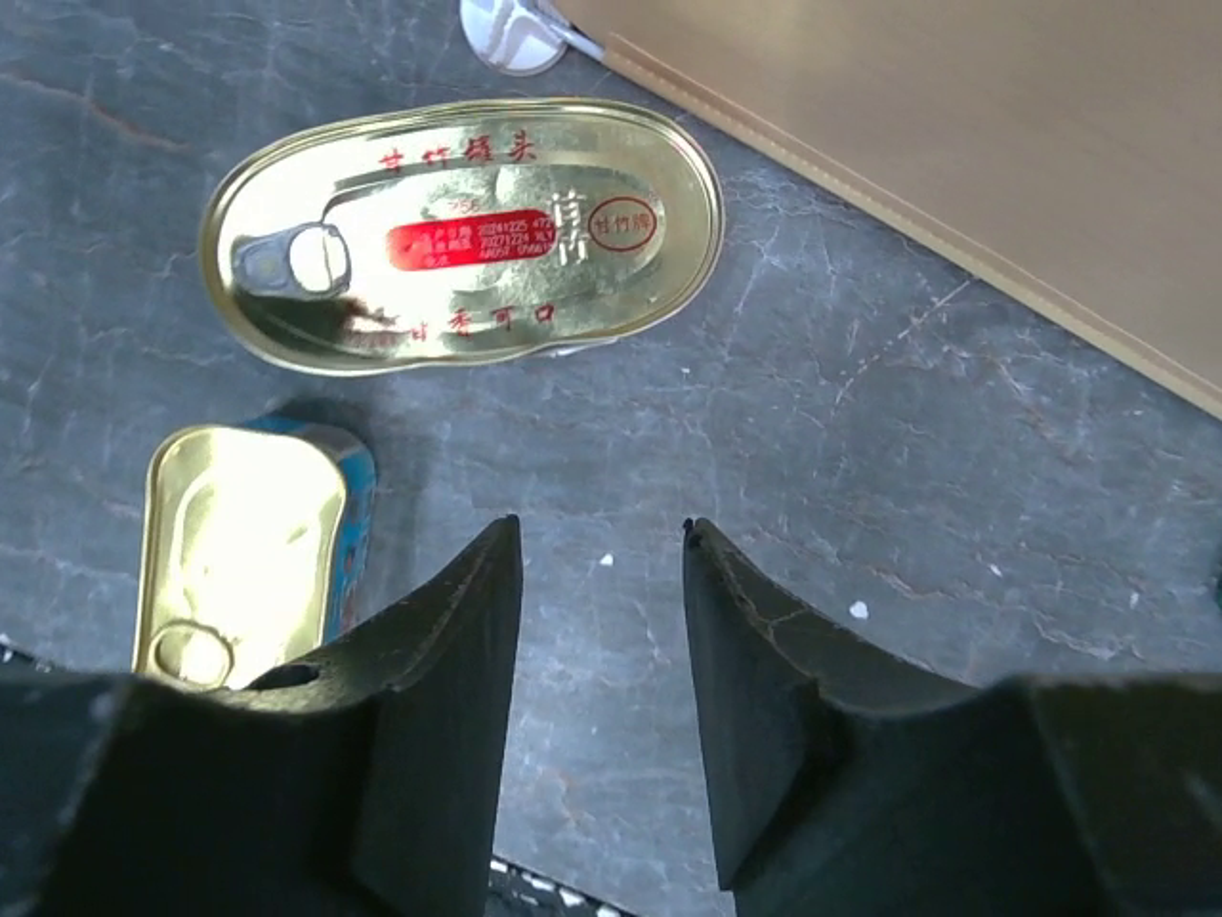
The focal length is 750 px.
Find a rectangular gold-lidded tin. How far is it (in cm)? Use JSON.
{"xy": [464, 234], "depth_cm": 21.3}
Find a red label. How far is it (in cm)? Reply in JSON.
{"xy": [520, 234], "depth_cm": 21.4}
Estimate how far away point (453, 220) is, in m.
0.212
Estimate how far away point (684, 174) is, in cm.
21.1
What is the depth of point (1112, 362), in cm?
27.5
